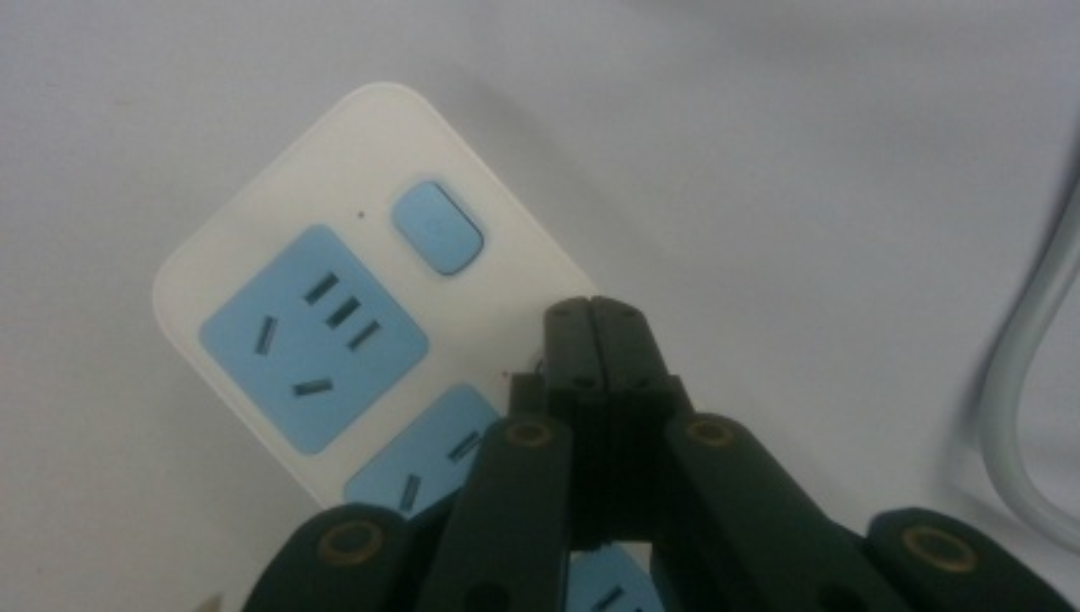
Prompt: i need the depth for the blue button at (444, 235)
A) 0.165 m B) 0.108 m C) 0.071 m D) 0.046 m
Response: B

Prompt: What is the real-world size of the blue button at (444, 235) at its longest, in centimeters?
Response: 1.8 cm

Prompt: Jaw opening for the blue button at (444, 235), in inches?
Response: 0.4 in

